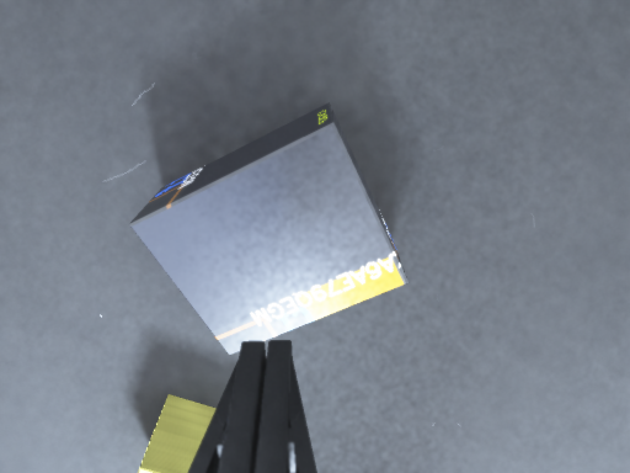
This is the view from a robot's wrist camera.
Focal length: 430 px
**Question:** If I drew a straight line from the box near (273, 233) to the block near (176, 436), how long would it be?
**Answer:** Straight line: 11.0 cm.

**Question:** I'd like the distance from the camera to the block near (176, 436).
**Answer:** Maybe 17.6 cm.

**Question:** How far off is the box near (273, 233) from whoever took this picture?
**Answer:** Close to 12.1 cm.

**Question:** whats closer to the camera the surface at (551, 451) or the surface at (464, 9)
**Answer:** The surface at (464, 9), it seems.

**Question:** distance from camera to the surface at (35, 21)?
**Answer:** The camera is 12.5 cm from the surface at (35, 21).

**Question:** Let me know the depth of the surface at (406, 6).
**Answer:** The surface at (406, 6) sits about 12.4 cm away.

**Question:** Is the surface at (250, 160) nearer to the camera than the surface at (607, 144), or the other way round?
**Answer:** I'd say the surface at (250, 160).

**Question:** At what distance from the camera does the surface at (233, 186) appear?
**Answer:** I'd say 11.5 cm.

